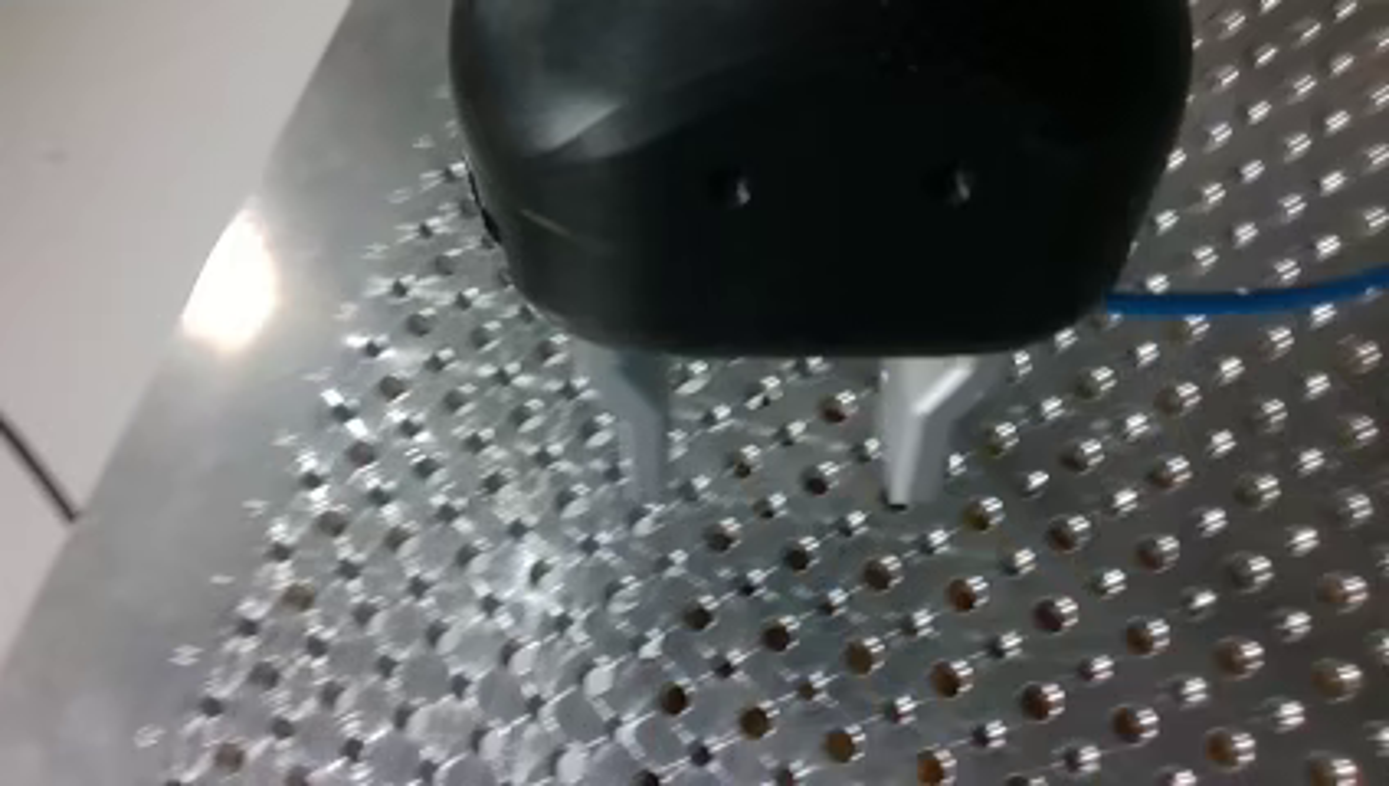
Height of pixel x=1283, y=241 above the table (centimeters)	0.0
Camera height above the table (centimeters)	23.9
